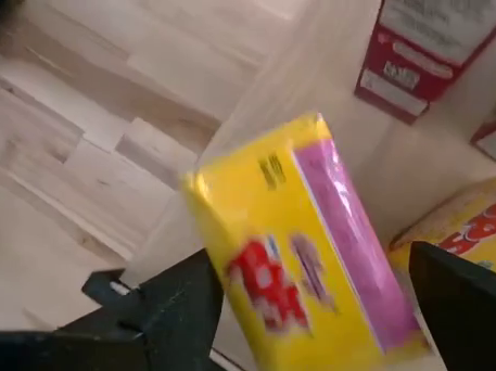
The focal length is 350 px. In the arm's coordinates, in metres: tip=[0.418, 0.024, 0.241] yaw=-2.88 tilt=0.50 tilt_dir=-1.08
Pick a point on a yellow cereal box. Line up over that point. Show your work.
Yellow cereal box: at (299, 255)
Spot straight below the gripper: (323, 256)
Offset right in the image ~ -0.005 m
Offset up in the image ~ 0.001 m
Image right, in the arm's axes = (cos(yaw), sin(yaw)) = (cos(-2.88), sin(-2.88)) = (-0.966, -0.259)
Image up, in the arm's axes = (-sin(yaw), cos(yaw)) = (0.259, -0.966)
Move = offset right * image right + offset up * image up = -0.005 * (-0.966, -0.259) + 0.001 * (0.259, -0.966) = (0.005, 0.000) m
New position = tip + move = (0.418, 0.024) + (0.005, 0.000) = (0.423, 0.024) m
Length of the move = sqrt(0.005**2 + 0.000**2) = 0.005 m
Lined up already (within 0.02 m)? 0.005 < 0.02, so yes
